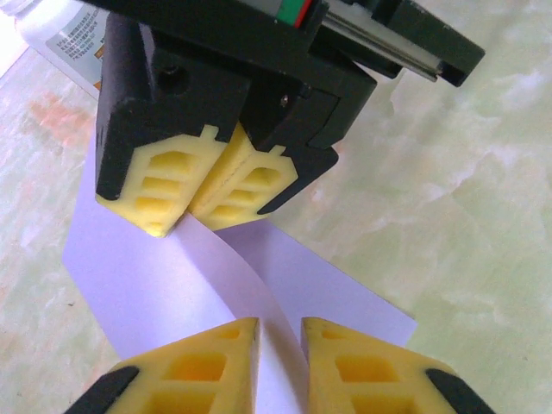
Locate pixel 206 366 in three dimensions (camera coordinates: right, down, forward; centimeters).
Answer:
(-1.5, 3.4, 7.2)

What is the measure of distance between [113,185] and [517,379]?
130 mm

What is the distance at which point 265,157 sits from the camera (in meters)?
0.085

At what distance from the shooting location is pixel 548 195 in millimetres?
121

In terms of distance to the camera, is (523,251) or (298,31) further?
(523,251)

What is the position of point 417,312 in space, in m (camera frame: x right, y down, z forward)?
(0.051, 0.039, 0.123)

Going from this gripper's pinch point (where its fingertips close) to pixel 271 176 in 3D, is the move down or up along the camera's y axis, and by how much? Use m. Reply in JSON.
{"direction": "up", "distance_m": 0.039}

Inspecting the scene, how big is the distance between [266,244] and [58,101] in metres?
0.300

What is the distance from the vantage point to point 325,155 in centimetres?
9.0

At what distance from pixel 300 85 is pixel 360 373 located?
6.2 centimetres

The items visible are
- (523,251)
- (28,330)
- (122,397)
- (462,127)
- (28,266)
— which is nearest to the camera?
(122,397)

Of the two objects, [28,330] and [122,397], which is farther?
[28,330]

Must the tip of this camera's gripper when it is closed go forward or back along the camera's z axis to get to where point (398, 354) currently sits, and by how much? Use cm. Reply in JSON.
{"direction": "back", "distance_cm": 2.6}

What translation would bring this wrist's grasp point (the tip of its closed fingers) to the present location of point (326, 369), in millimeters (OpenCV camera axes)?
(8, 1, -31)

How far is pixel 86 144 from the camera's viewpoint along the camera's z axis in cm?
27.4

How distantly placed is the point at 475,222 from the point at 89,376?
0.197m

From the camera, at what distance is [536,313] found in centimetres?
10.8

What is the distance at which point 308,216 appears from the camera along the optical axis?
0.521 feet

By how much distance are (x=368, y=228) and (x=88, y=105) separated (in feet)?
0.917

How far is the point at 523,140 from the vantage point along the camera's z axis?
132 mm

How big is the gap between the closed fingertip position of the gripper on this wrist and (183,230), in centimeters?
4.5

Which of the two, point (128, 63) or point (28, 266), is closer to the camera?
point (128, 63)

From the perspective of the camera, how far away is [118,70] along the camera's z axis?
0.069 meters

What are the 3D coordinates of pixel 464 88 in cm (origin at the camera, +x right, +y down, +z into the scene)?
(8.6, -5.4, 15.3)

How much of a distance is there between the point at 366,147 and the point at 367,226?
0.041 meters

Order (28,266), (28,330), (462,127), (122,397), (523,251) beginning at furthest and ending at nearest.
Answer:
(28,266)
(28,330)
(462,127)
(523,251)
(122,397)

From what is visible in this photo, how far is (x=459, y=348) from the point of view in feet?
0.370
